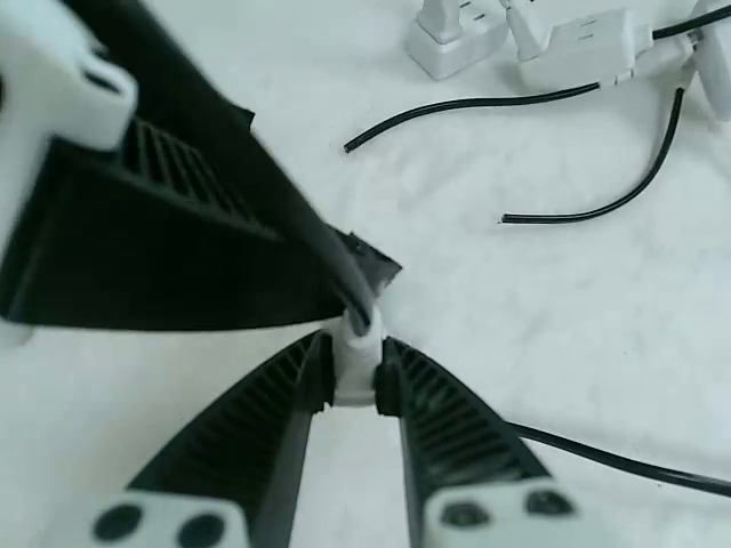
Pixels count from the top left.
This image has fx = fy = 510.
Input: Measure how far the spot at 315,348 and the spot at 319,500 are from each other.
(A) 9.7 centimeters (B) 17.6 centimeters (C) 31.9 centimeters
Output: (A)
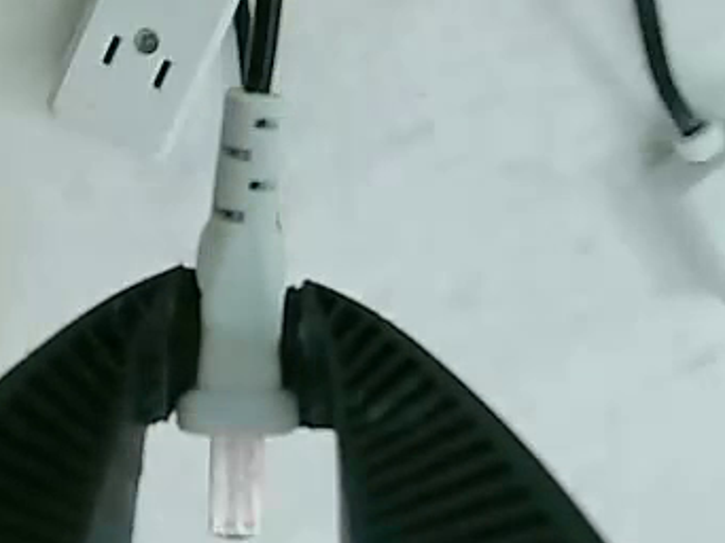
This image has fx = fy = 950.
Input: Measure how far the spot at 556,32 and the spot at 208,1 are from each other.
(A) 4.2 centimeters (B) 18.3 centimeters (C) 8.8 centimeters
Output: (C)
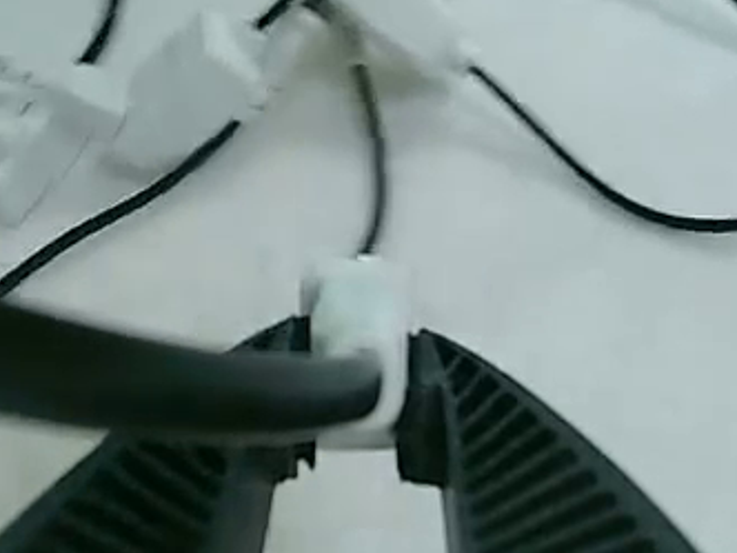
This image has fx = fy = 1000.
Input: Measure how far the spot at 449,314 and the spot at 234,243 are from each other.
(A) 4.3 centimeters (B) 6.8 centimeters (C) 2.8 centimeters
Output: (B)
